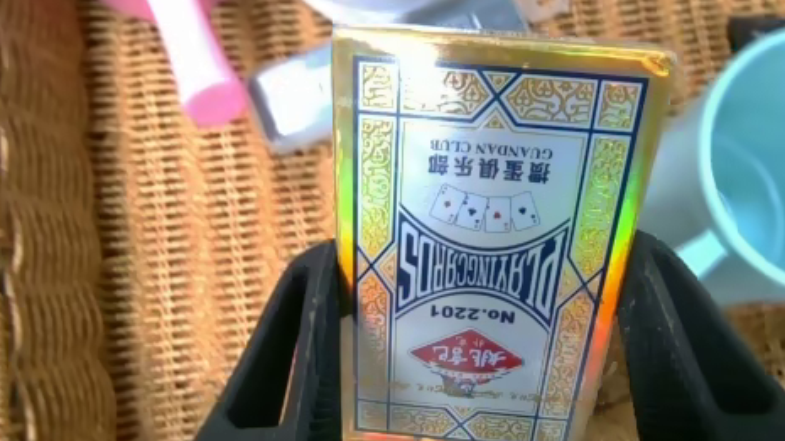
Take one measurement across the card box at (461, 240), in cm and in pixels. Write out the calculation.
Real span: about 5.6 cm
Opposite edges: (337, 230), (626, 254)
Span in pixels = sqrt((626 - 337)^2 + (254 - 230)^2) = 290 px
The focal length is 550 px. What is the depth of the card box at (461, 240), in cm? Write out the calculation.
Depth = focal length * real span / span in pixels = 550 * 5.6 / 290 = 10.6 cm
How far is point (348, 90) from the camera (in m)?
0.096
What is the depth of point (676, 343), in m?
0.087
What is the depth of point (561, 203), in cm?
10.0
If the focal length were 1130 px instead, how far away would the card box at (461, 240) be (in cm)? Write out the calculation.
Depth = focal length * real span / span in pixels = 1130 * 5.6 / 290 = 21.8 cm
